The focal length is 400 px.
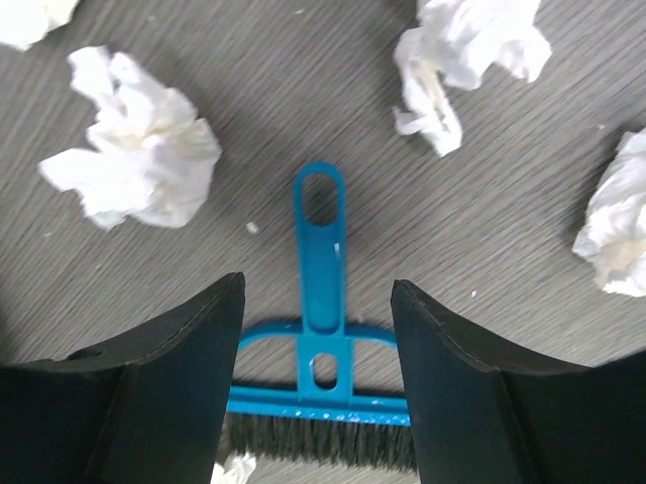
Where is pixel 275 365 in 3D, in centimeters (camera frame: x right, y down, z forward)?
(-2.4, 6.0, 19.1)

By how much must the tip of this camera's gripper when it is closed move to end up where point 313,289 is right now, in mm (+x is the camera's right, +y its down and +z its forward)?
(-2, 3, 22)

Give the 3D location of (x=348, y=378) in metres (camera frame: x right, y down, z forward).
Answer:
(0.011, 0.064, 0.185)

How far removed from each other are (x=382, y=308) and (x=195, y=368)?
9.6 centimetres

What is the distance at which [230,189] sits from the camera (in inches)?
6.27

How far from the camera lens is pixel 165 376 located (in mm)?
76

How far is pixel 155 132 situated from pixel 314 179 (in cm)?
5.8

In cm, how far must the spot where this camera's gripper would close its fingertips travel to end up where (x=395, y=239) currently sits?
3.8

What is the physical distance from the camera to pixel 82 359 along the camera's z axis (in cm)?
7.4

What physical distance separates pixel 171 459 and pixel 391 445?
145 mm

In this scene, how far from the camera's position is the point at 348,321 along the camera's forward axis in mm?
177

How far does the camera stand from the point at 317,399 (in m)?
0.192

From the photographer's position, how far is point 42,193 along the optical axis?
0.169m

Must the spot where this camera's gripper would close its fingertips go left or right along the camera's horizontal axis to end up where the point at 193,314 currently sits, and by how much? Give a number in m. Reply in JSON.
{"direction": "left", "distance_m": 0.032}

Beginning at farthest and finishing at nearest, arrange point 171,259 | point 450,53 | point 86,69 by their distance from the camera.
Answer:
point 171,259
point 86,69
point 450,53

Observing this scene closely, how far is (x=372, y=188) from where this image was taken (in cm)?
15.3

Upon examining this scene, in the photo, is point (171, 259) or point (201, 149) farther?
point (171, 259)

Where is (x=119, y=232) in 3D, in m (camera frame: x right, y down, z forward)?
(-0.090, -0.004, 0.172)

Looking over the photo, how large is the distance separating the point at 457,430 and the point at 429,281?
0.304ft

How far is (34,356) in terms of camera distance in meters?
0.206

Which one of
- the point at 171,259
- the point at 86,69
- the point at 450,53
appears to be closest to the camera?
the point at 450,53

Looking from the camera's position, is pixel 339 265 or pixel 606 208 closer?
pixel 606 208

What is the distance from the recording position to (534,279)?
0.159 metres

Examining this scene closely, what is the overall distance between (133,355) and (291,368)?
122 mm

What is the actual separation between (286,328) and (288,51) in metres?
0.114

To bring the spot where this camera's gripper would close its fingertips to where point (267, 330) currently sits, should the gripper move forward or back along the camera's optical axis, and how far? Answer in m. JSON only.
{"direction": "forward", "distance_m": 0.032}

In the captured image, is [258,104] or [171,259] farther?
[171,259]
